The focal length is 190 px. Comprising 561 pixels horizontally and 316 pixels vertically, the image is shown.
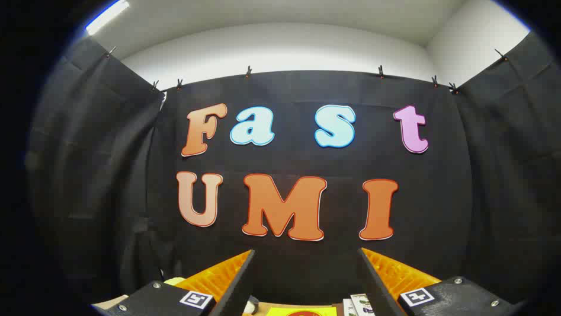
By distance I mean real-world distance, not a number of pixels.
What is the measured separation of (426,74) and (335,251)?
5.690ft

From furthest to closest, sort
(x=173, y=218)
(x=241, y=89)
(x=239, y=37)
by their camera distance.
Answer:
(x=239, y=37), (x=241, y=89), (x=173, y=218)

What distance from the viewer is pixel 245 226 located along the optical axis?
2.670 ft

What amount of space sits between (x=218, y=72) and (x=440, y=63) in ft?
6.70

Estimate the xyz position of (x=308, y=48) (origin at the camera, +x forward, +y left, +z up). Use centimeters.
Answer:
(134.3, -19.3, 103.5)

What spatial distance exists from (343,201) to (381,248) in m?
0.30

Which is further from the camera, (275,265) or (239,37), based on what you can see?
(239,37)

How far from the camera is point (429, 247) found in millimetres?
589

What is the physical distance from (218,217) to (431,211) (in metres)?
1.00

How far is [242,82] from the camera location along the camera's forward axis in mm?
1124

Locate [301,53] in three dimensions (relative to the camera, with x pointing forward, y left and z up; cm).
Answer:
(132.6, -13.0, 94.9)

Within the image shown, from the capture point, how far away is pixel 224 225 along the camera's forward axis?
84.5 cm

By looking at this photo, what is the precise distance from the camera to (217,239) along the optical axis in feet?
2.73

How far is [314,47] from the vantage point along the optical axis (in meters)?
1.34

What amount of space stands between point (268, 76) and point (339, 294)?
1380 millimetres

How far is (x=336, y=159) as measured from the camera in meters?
0.82

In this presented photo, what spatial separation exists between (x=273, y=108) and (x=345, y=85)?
1.327 ft

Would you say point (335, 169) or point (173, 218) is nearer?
point (335, 169)

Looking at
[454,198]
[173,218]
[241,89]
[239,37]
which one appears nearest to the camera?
[454,198]

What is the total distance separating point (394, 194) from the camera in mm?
710

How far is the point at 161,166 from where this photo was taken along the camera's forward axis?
106.8 centimetres

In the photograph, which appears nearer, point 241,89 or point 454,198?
point 454,198

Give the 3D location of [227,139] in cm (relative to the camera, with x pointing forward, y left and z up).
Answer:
(99.3, 27.8, 11.6)
